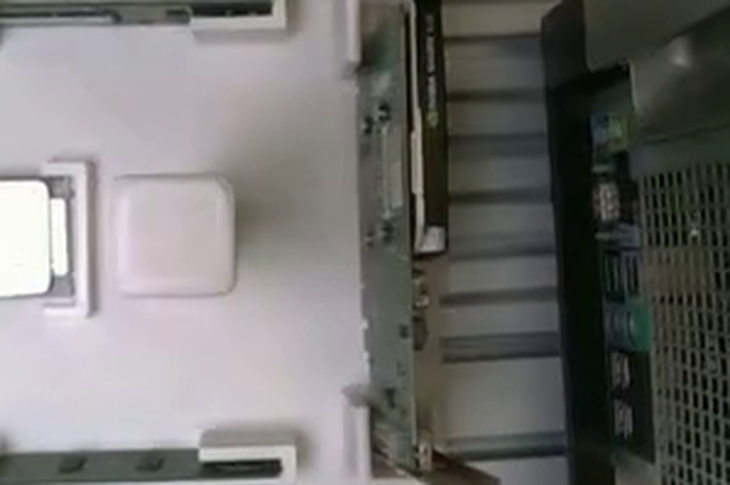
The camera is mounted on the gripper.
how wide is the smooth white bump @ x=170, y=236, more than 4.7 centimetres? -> no
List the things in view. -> A raised rounded square, an upright green circuit board, other parts in holders, a slotted rack, and a computer case with ports and a metal grille.
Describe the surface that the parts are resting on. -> A pale, smooth tray
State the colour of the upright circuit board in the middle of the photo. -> Green
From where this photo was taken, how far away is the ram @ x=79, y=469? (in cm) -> 35.1
